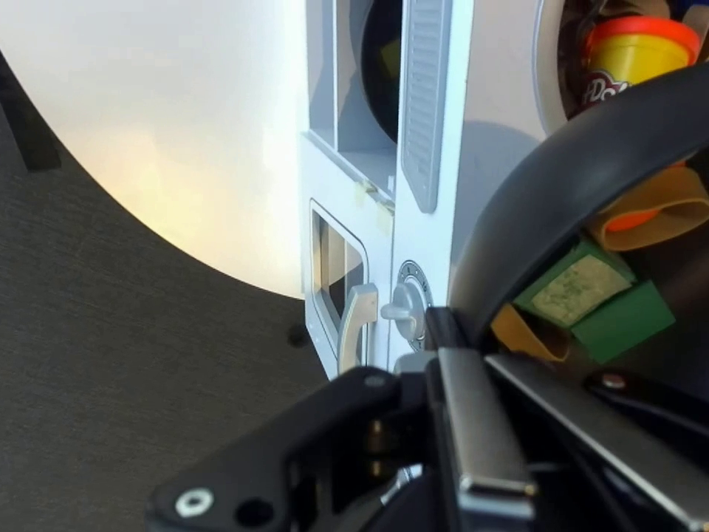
the Play-Doh tub at x=637, y=56 z distance from camera (inches): 9.9
spatial distance the point at x=271, y=225 to the Play-Doh tub at x=637, y=56 (inches): 20.3
the point at x=312, y=458 distance from lens (inches): 3.6
estimated depth of the point at x=160, y=247 (inches): 56.9
which farther the point at x=271, y=225 vs the point at x=513, y=370: point at x=271, y=225
the point at x=196, y=336 depth value (inches): 62.2
the point at x=477, y=290 distance to camera (inches): 5.6
